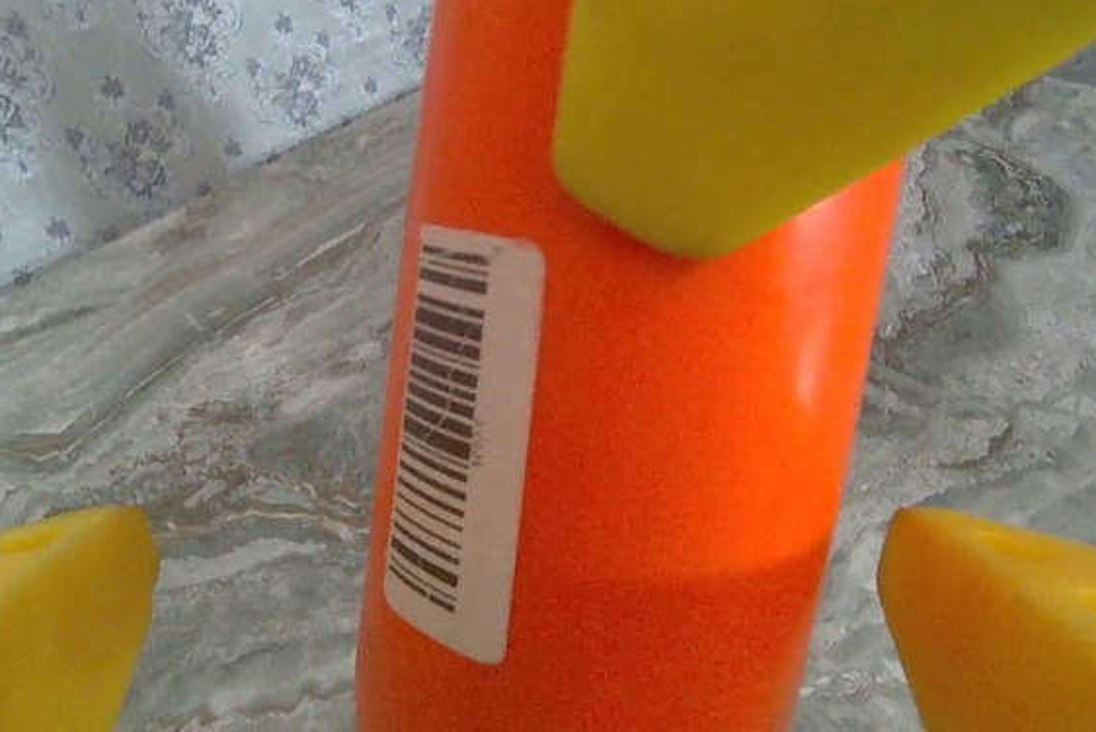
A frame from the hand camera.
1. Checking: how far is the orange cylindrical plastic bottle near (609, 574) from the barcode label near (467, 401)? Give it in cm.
2.0 centimeters
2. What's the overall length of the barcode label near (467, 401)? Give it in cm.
4.0 centimeters
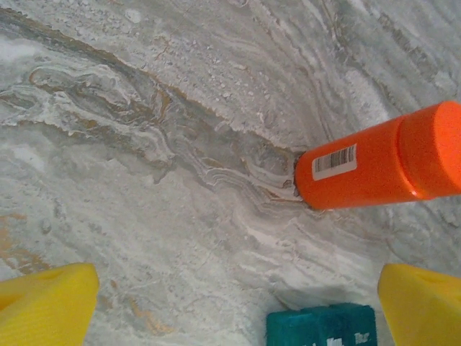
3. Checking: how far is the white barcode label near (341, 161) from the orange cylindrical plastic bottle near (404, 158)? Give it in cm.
4.1 centimeters
